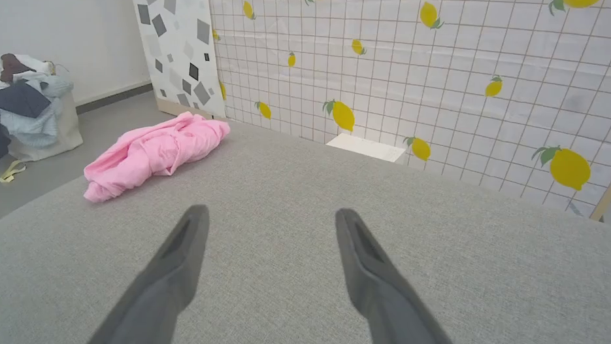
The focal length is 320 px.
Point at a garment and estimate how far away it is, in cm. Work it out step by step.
Position in the image: (154, 148)
Edges: (86, 178), (226, 123)
Apparent size = sqrt((226 - 86)^2 + (178 - 123)^2) = 150 px
Actual size ≈ 23.2 cm
Depth = focal length * actual size / apparent size = 320 * 23.2 / 150 = 49.5 cm
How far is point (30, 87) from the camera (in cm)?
121.2
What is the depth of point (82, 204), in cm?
45.5
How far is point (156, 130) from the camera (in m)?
0.50
